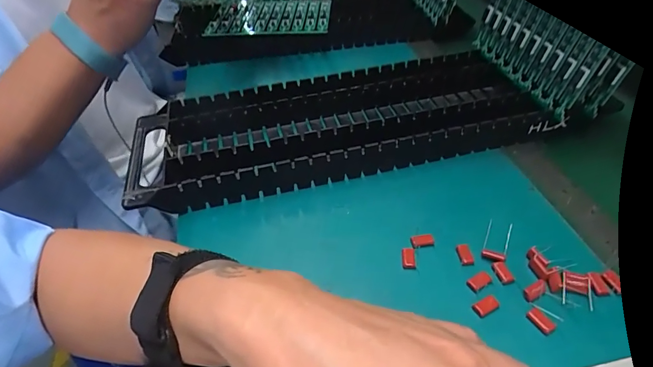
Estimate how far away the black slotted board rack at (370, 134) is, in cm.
41.4
